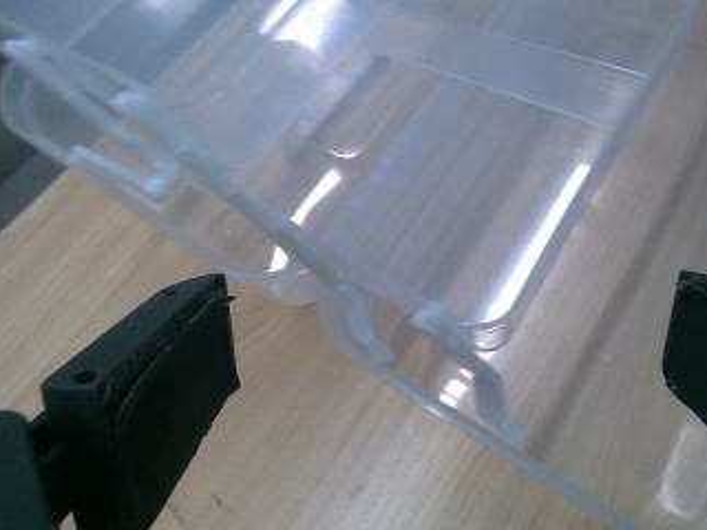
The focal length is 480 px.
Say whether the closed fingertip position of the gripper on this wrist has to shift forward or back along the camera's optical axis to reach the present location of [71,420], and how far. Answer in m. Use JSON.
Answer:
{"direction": "back", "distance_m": 0.052}

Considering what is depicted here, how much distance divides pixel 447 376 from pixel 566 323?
0.244ft

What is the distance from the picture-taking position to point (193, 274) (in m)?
0.34

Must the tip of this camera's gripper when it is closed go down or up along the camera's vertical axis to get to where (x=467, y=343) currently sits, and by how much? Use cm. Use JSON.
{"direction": "down", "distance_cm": 3.8}

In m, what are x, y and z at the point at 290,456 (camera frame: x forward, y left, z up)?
(0.274, 0.035, -0.108)

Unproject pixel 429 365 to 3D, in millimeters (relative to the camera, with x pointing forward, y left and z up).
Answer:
(275, -44, -58)

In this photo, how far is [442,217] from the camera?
314 millimetres

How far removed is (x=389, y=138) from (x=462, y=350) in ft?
0.55

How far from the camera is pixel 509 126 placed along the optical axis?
0.33m

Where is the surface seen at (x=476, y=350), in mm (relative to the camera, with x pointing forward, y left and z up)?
(271, -71, -49)

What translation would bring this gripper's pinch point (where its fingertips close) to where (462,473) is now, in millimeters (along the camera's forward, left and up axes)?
(133, -37, -101)

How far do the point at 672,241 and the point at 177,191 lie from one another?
34.4 centimetres

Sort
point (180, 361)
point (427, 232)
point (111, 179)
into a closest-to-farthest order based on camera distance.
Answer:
1. point (180, 361)
2. point (427, 232)
3. point (111, 179)

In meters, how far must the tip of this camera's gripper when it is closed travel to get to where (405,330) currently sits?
0.18

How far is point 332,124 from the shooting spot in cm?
37.2

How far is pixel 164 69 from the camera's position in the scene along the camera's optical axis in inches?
17.30

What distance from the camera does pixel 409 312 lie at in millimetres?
291

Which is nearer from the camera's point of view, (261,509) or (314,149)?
(261,509)

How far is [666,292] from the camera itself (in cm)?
25.3

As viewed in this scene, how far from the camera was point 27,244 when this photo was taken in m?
0.40

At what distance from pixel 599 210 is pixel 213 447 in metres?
0.27

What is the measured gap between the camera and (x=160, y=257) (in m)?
0.36

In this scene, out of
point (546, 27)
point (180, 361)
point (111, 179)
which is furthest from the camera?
point (111, 179)

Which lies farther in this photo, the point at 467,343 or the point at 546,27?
the point at 546,27

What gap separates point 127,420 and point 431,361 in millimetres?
227

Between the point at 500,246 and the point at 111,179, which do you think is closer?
the point at 500,246

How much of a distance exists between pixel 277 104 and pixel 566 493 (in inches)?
13.30
